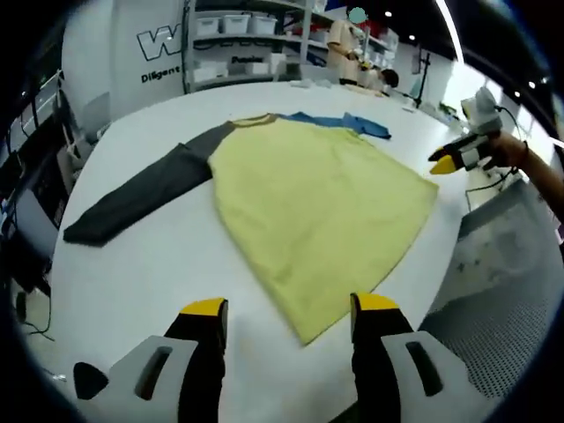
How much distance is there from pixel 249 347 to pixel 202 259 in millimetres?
96

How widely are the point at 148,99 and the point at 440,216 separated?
2.81 metres

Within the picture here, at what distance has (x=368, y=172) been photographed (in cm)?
30.0

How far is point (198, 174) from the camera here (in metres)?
0.26

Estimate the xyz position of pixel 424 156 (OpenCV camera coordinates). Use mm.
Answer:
(395, -157, 413)

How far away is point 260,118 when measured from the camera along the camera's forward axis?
43.0cm

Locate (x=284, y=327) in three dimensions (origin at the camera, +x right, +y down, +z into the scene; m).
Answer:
(-0.002, 0.095, 0.133)

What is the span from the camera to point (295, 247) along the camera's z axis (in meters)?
0.19

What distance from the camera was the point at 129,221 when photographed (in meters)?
0.19

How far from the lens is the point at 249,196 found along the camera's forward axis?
9.16 inches

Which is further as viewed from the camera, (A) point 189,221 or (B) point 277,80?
(B) point 277,80

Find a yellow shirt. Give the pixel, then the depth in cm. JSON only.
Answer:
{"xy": [317, 211], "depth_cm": 22.4}

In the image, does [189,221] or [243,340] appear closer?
[243,340]

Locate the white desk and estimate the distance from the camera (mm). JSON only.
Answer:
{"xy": [159, 264], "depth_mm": 157}

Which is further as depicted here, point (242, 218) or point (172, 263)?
point (242, 218)

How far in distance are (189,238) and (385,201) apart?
0.870ft

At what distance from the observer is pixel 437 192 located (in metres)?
0.29

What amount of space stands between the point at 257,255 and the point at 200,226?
3.04 inches

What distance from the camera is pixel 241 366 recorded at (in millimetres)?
105
